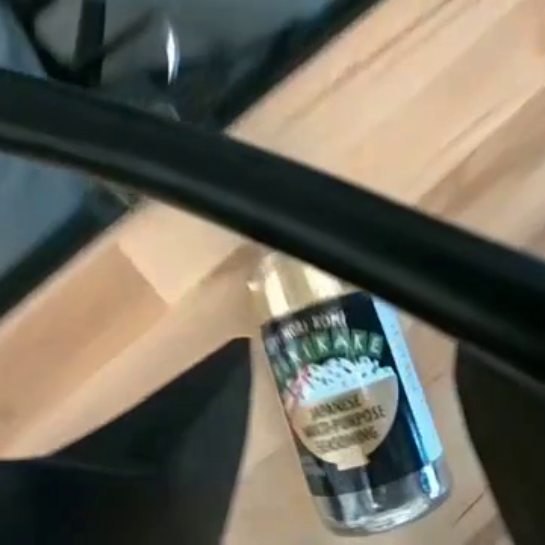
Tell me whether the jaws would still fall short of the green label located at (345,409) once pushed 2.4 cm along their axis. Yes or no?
Yes
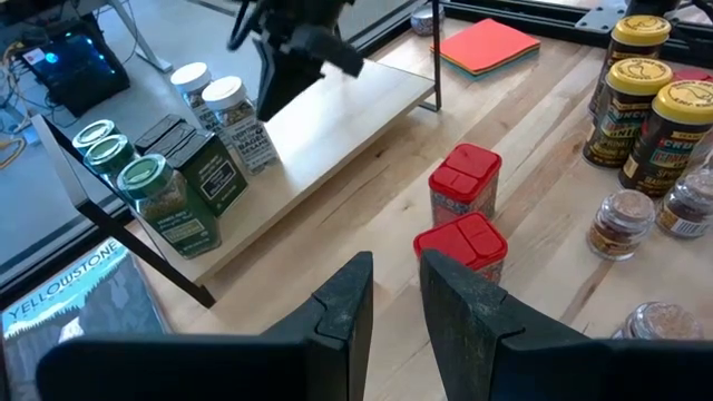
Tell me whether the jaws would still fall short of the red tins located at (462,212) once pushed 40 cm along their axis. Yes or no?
No
